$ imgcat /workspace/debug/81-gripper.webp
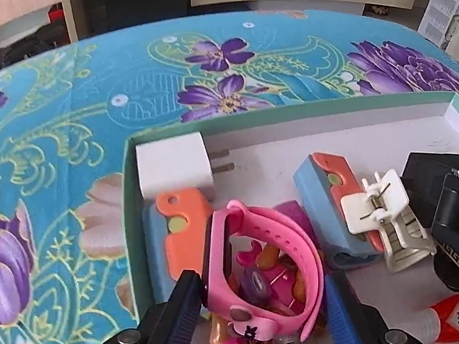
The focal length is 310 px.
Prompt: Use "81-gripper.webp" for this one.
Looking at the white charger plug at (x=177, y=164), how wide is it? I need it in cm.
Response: 4.2

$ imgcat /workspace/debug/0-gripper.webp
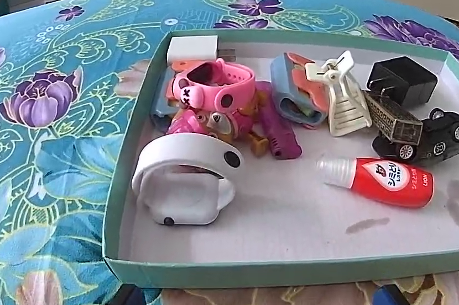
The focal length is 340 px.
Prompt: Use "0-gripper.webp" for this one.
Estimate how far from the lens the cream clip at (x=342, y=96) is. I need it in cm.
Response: 21.9

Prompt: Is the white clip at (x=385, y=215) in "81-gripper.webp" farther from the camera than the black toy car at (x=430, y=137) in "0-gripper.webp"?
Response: No.

